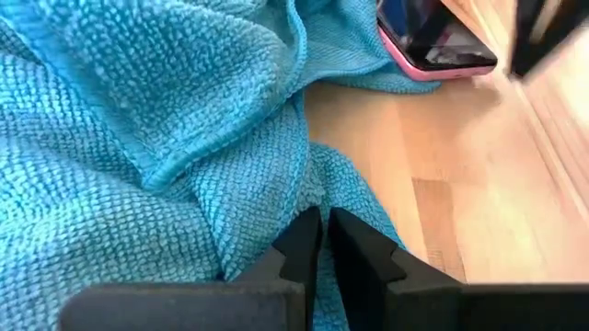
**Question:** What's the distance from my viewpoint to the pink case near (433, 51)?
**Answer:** Approx. 0.169 meters.

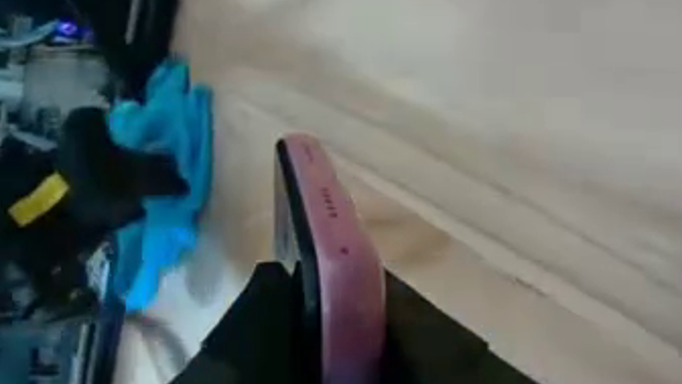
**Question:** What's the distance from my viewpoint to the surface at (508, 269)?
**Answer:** Approx. 0.218 meters.

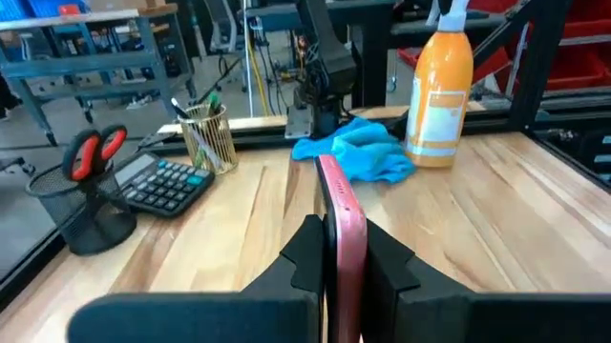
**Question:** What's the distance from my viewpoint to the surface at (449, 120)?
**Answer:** Approx. 0.474 meters.

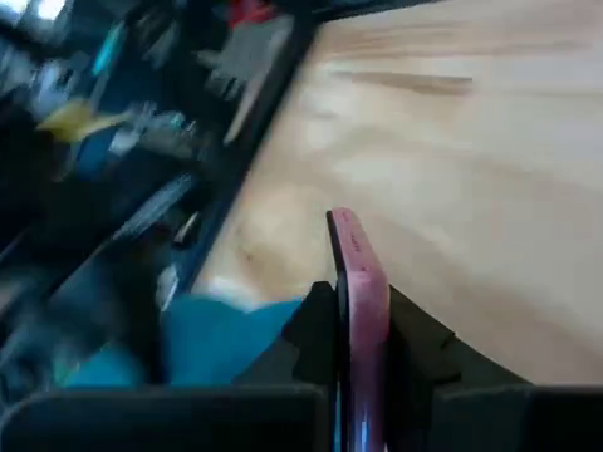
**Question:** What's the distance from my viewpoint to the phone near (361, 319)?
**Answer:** Approx. 0.074 meters.

